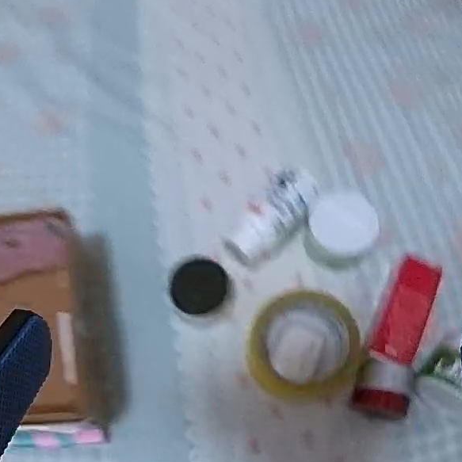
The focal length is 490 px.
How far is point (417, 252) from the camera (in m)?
0.49
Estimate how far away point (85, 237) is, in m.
0.47
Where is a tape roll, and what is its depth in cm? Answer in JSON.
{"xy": [302, 344], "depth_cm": 42.9}
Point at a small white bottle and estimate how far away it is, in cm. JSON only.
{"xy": [270, 215], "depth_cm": 46.1}
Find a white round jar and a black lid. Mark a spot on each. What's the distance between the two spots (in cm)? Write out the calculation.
White round jar: at (343, 225), depth ≈ 46.5 cm
Black lid: at (198, 284), depth ≈ 41.6 cm
Gap across the image ≈ 14.3 cm
Depth gap = 46.5 − 41.6 = 4.9 cm
Distance = √(gap across the image² + depth gap²) = √(14.3² + 4.9²) = 15.1 cm
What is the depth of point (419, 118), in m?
0.61
